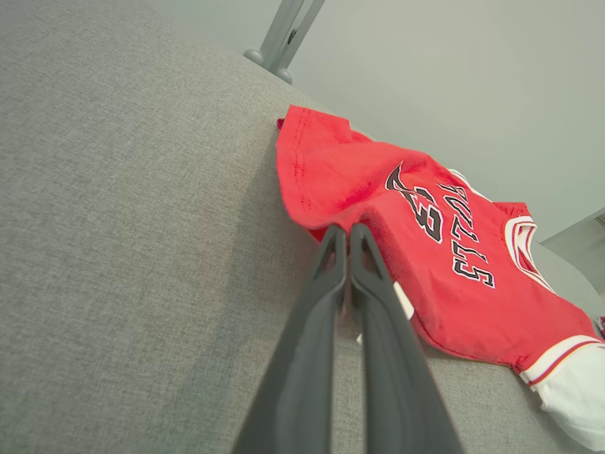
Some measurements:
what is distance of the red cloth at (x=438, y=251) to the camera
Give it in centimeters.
It's 27.2 centimeters away.
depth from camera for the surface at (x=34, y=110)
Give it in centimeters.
It's roughly 18.4 centimeters from the lens.
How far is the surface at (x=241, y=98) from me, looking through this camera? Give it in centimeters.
Around 28.3 centimeters.
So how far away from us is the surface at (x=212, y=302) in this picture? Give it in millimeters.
167 millimeters.
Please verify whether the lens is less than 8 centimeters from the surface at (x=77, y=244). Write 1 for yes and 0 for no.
0
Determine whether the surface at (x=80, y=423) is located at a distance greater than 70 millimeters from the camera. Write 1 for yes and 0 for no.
1
